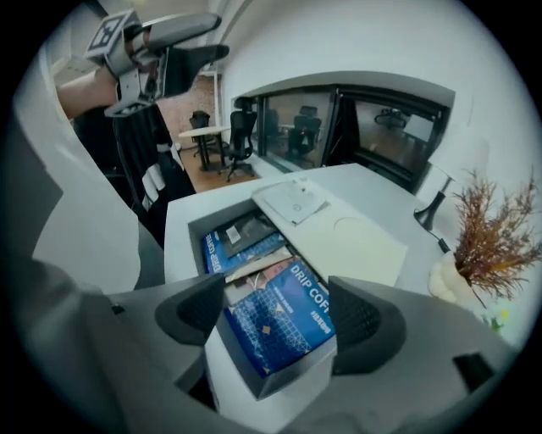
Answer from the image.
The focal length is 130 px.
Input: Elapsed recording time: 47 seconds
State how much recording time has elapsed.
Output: The elapsed recording time is 47 seconds.
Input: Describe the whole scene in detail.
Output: A gripper's two dark-padded jaws reach toward an open compartment in a white table, which holds blue packages and other packets. A pale vase of reddish-brown dried plants and a lamp stand on the right, and another gripper held by a hand appears at the upper left. Behind the table are black office chairs, a small table and dark-framed windows in a white wall.
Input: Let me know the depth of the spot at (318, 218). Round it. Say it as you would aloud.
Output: Nineteen centimetres
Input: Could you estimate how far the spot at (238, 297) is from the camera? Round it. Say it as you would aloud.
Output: Fifteen centimetres
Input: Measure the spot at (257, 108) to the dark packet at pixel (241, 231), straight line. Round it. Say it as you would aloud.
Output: Two hundred sixty-one centimetres
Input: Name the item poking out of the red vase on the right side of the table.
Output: The vase is white; it holds reddish-brown dried plants.
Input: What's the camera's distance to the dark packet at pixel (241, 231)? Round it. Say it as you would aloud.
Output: Twenty centimetres
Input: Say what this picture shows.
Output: A fisheye view from a gripper shows an open compartment full of blue packages in a white table, with an office area behind it.
